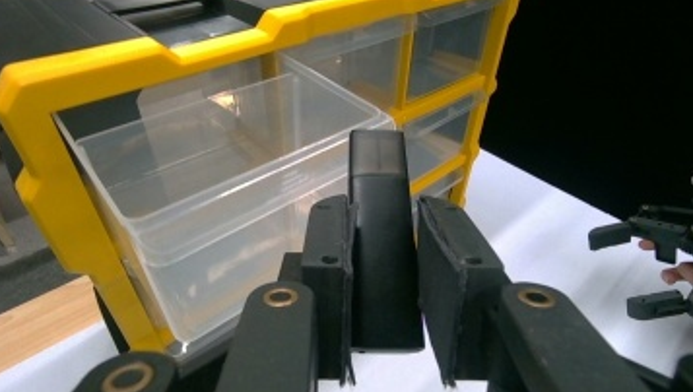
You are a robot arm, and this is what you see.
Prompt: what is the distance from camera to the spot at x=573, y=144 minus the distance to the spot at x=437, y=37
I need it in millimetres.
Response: 731 millimetres

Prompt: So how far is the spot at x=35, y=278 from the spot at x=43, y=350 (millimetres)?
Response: 1044 millimetres

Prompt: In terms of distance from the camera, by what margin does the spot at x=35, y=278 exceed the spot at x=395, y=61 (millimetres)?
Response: 929 millimetres

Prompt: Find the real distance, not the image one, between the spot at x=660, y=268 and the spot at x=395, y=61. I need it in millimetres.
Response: 439 millimetres

